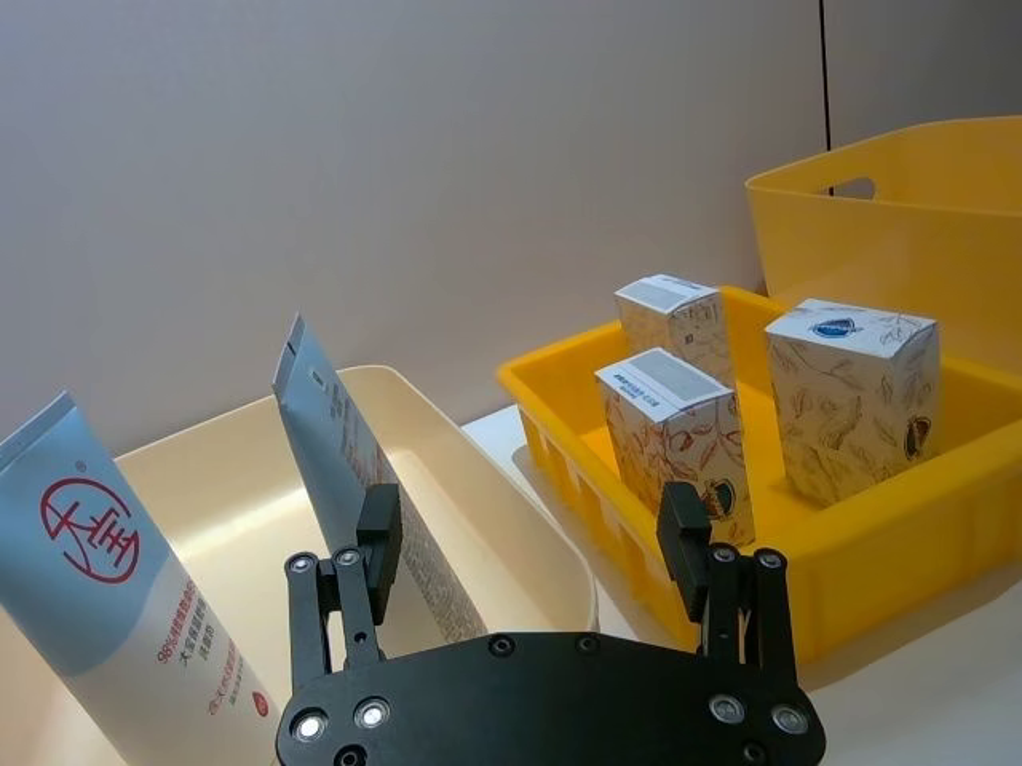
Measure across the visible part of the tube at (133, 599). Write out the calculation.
True size ≈ 5.3 cm
Opposite edges: (46, 658), (183, 567)
Size in pixels = sqrt((183 - 46)^2 + (658 - 567)^2) = 164 px
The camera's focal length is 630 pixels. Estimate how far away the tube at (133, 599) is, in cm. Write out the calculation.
Distance = focal length * true size / size in pixels = 630 * 5.3 / 164 = 20.4 cm
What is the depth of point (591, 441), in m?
0.431
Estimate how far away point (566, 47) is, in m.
0.454
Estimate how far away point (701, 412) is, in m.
0.249
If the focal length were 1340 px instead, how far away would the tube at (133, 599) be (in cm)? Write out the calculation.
Distance = focal length * true size / size in pixels = 1340 * 5.3 / 164 = 43.3 cm
